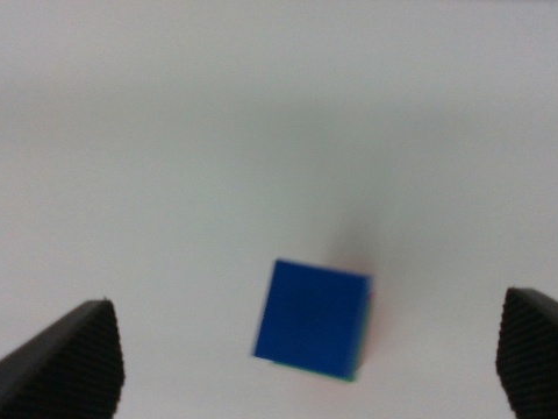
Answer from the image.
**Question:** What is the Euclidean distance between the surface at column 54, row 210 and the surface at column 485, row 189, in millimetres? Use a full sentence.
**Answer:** The distance separating the surface at column 54, row 210 and the surface at column 485, row 189 is roughly 351 millimetres.

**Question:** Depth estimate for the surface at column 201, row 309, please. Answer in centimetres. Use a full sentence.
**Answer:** From the lens, the surface at column 201, row 309 is about 40.5 centimetres away.

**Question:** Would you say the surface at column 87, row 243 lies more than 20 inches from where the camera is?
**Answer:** no

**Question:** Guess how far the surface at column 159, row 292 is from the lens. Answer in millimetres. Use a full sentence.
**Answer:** The surface at column 159, row 292 appears at a camera distance of 413 millimetres.

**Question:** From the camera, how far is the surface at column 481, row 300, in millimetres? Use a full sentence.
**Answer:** The camera sees the surface at column 481, row 300 at a depth of 381 millimetres.

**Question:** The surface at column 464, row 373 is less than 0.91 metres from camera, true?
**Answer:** yes

